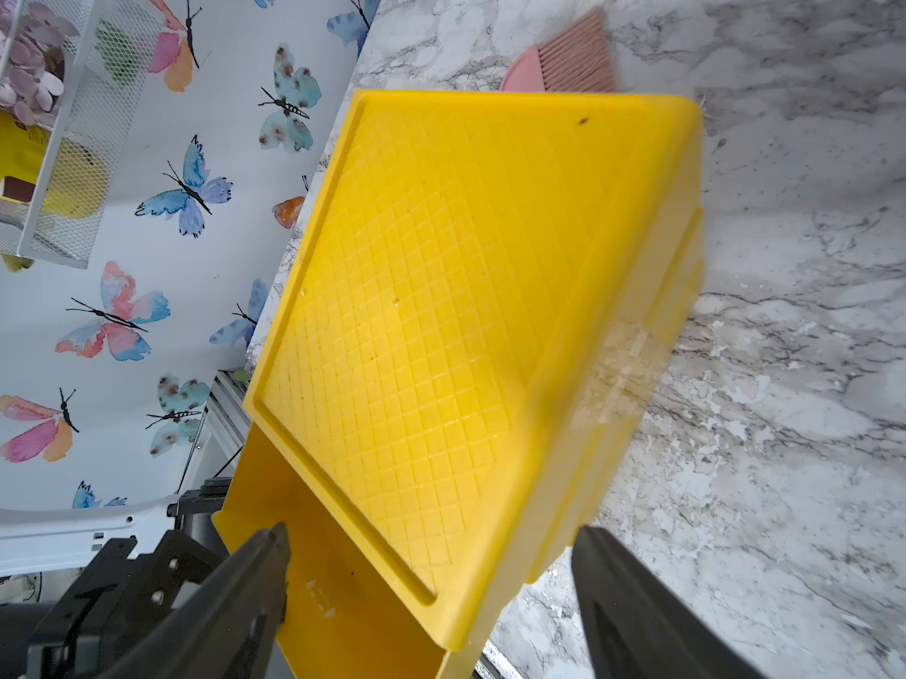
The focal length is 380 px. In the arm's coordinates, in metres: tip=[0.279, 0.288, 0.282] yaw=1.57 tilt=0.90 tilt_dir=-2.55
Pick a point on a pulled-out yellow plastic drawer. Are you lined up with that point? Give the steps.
Pulled-out yellow plastic drawer: at (498, 274)
Where the gripper would land, going straight down: (512, 516)
Gap right in the image ~ 0.000 m
Gap up in the image ~ 0.088 m
Image right, in the arm's axes = (cos(yaw), sin(yaw)) = (cos(1.57), sin(1.57)) = (0.001, 1.000)
Image up, in the arm's axes = (-sin(yaw), cos(yaw)) = (-1.000, 0.001)
Move = gap right * image right + gap up * image up = 0.000 * (0.001, 1.000) + 0.088 * (-1.000, 0.001) = (-0.088, 0.000) m
Target = tip + move = (0.279, 0.288) + (-0.088, 0.000) = (0.191, 0.288) m
Length of the move = sqrt((-0.088)**2 + 0.000**2) = 0.088 m
Lined up (within 0.02 m)? 0.088 >= 0.02, so no
